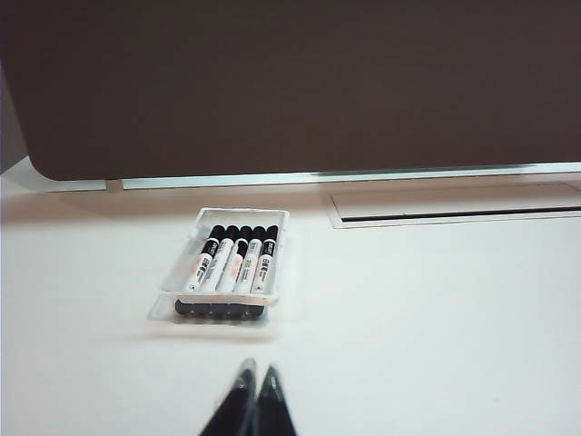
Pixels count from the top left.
Input: what's the real distance the surface at column 23, row 14 to the surface at column 438, row 356
Use centimeters. Tell me briefly.
Output: They're about 57.0 cm apart.
Input: what's the real distance the surface at column 494, row 215 to the surface at column 516, row 94
Use centimeters. Tell me briefly.
Output: They're about 18.7 cm apart.
Input: what's the real distance the surface at column 347, row 394 to the surface at column 224, row 110
Use centimeters. Tell me briefly.
Output: They're about 40.5 cm apart.
